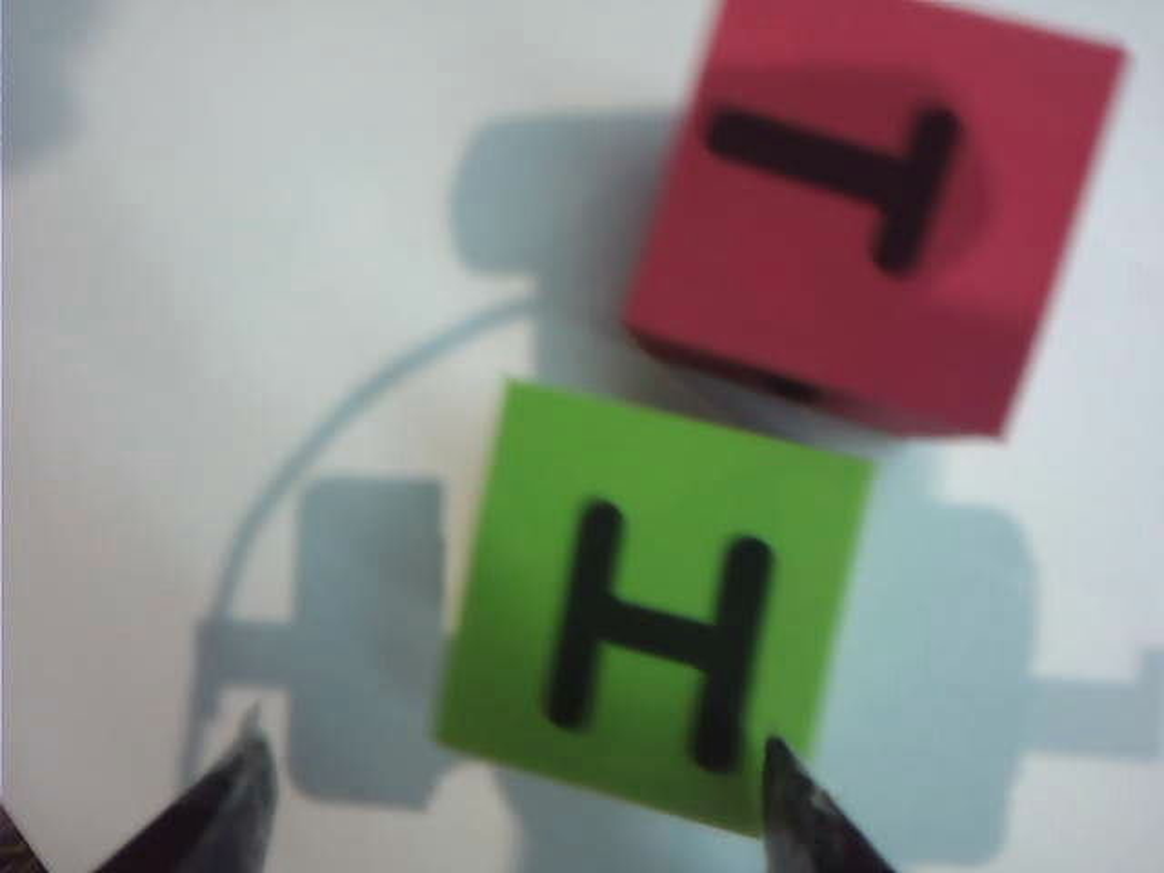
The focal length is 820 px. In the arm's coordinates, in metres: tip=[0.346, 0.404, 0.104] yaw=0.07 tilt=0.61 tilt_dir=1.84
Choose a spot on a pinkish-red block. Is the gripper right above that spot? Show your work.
Pinkish-red block: pixel (873, 208)
Where the gripper would land: (548, 708)
Error right in the picture ≈ 0.042 m
Error up in the picture ≈ 0.067 m
Picture right, in the arm's axes = (cos(yaw), sin(yaw)) = (cos(0.07), sin(0.07)) = (0.998, 0.070)
Picture up, in the arm's axes = (-sin(yaw), cos(yaw)) = (-0.070, 0.998)
Move = error right × picture right + error up × picture up = 0.042 × (0.998, 0.070) + 0.067 × (-0.070, 0.998) = (0.037, 0.070) m
New position = tip + move = (0.346, 0.404) + (0.037, 0.070) = (0.383, 0.474) m
Length of the move = √(0.037² + 0.070²) = 0.079 m
Lined up (within 0.02 m)? 0.079 ≥ 0.02, so no
